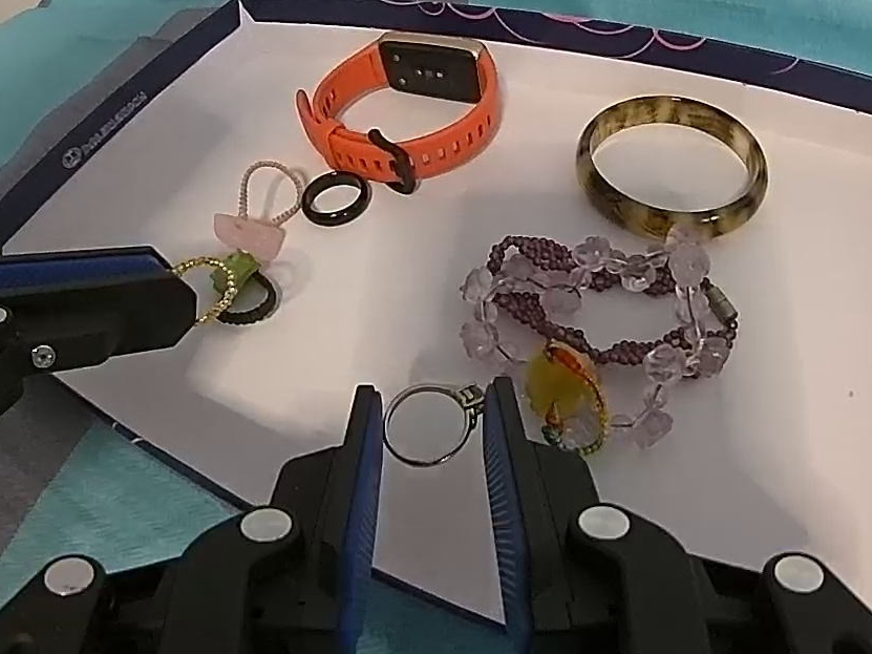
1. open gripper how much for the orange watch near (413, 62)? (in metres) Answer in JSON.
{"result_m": 0.067}
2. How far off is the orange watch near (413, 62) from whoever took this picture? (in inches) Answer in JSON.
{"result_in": 9.0}
